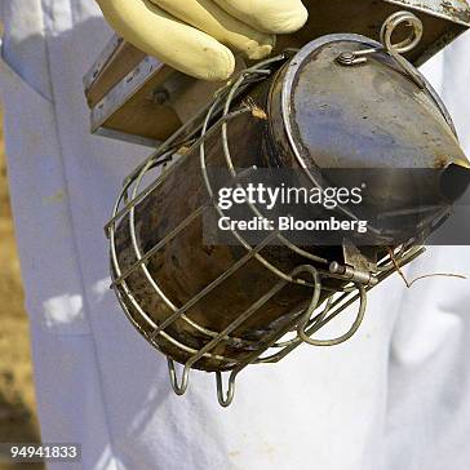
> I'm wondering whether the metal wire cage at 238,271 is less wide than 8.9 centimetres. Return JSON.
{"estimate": false}
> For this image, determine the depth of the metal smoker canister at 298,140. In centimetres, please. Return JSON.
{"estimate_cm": 100.2}
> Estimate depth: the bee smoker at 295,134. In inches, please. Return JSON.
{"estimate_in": 39.5}
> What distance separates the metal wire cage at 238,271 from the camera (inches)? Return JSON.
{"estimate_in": 41.2}
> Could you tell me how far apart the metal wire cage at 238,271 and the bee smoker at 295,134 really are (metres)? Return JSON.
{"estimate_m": 0.089}
